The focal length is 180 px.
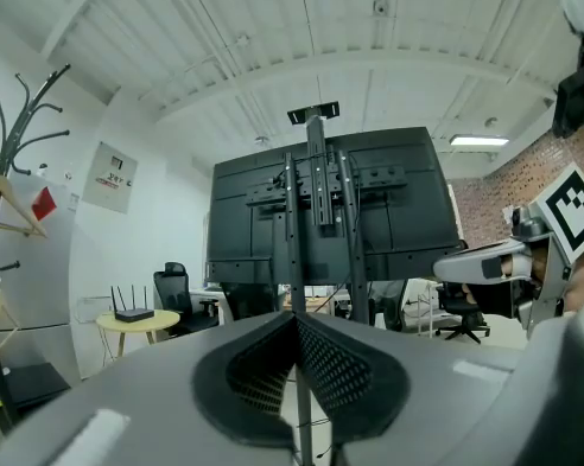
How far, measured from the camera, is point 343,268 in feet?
2.08

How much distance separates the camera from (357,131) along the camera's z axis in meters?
2.28

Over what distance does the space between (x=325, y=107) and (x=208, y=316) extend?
2.38 meters

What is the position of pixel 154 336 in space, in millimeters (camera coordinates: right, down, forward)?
(-1488, 1145, 1526)

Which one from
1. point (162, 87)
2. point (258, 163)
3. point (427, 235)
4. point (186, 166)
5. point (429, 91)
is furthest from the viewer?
point (186, 166)

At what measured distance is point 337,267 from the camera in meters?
0.65

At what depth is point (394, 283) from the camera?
140.3 centimetres

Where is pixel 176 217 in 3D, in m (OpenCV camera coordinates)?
(-1.575, -0.200, 2.182)

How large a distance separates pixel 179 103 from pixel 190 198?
136.2cm

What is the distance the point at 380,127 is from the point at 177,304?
3.53 meters

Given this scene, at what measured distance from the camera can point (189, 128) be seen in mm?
2000

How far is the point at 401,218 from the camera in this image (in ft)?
2.06

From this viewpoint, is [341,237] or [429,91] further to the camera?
[429,91]

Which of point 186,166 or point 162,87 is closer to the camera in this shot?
point 162,87

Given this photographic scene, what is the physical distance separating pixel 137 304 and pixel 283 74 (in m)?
2.56

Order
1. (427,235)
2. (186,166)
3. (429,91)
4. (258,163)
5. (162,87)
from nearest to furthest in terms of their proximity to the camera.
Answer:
(427,235) < (258,163) < (162,87) < (429,91) < (186,166)

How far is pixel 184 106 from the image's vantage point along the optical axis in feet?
4.85

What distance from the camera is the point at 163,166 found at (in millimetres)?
1792

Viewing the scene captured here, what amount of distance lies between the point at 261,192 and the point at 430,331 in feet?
7.51

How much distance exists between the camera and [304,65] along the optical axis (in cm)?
120.4

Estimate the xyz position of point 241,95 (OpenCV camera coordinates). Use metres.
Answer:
(-0.490, -1.332, 1.428)

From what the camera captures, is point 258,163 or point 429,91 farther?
point 429,91

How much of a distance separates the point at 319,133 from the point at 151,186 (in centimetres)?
192.0
